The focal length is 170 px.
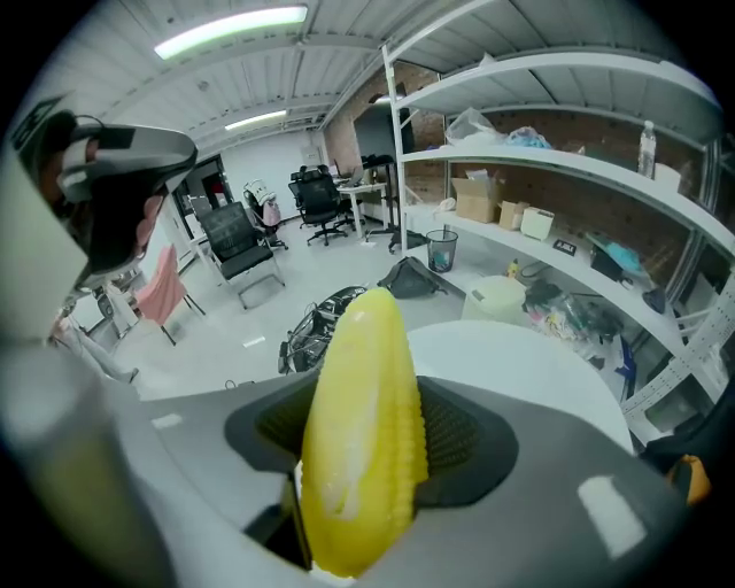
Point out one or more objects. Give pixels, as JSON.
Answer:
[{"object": "table", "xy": [516, 357]}, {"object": "cob", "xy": [362, 438]}]

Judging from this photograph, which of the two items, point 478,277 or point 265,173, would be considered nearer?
point 478,277

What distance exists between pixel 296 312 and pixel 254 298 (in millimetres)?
681

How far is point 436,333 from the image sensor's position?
0.26 metres

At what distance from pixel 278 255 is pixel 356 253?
130.5 centimetres

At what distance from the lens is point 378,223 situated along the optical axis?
2.97 m

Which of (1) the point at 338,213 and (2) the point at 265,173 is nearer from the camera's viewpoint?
(1) the point at 338,213

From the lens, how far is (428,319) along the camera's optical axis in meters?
1.12

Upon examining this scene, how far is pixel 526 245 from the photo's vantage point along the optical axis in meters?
0.62

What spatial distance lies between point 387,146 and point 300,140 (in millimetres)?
3895

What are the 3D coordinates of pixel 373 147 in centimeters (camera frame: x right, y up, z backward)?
(3.6, 160.8, -161.3)

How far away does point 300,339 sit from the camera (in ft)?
3.45

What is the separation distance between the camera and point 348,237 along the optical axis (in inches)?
101.67

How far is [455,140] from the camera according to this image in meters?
0.75

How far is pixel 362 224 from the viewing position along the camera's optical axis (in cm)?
305.7

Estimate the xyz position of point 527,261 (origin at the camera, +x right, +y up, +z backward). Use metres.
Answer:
(1.197, 0.221, -1.035)

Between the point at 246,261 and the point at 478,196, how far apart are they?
180.0 centimetres

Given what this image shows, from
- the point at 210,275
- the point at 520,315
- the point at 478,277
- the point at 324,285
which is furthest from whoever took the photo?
the point at 210,275
